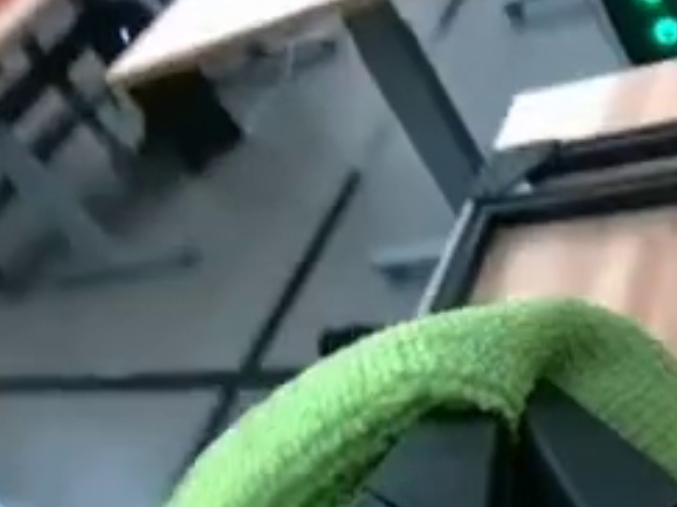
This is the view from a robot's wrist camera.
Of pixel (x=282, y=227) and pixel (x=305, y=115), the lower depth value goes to pixel (x=282, y=227).
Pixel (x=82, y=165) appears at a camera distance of 4.06 meters.
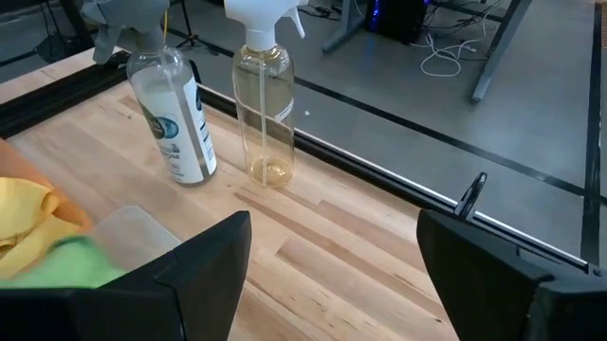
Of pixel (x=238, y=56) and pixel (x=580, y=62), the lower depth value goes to pixel (x=238, y=56).
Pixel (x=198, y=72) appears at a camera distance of 2.28 meters.
